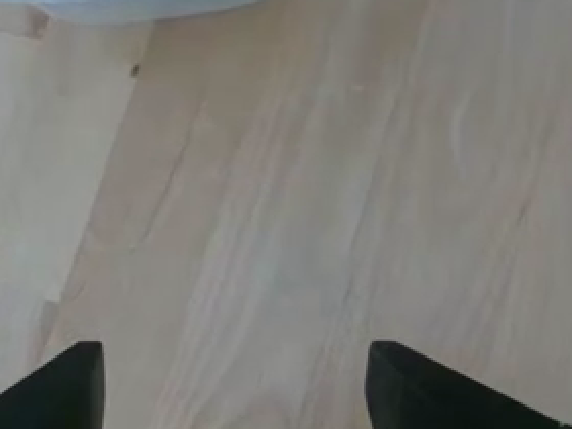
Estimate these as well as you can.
<question>Does the gap between the lens and the spot at (570, 399) exceed 30cm?</question>
<answer>no</answer>
<question>Tell which is farther away: the spot at (503, 260) or the spot at (54, 64).</question>
<answer>the spot at (54, 64)</answer>
<question>Along the viewing direction, how far away is the spot at (517, 62)?</question>
<answer>approx. 22.4cm</answer>
